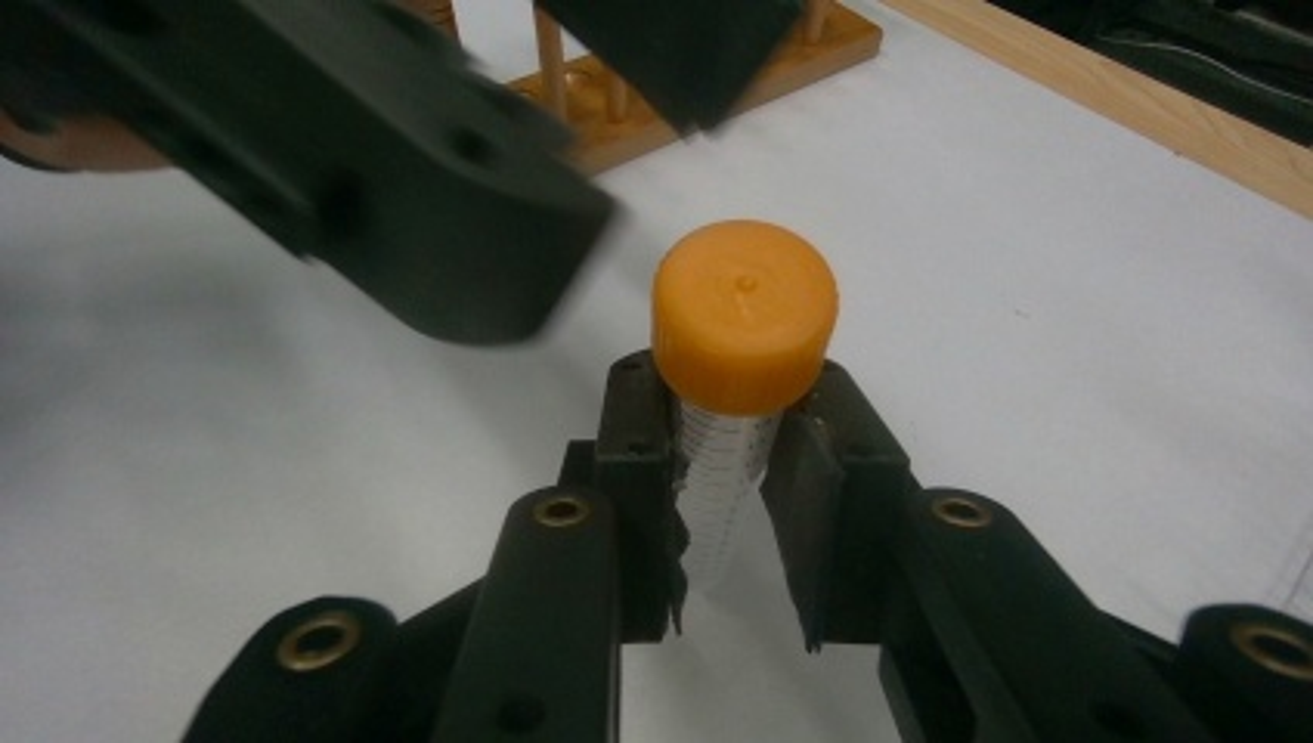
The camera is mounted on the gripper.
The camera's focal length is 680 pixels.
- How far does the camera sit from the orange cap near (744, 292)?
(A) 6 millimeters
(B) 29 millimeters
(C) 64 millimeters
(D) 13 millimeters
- C
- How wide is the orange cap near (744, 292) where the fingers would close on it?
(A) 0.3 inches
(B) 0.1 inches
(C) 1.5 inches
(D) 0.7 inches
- D
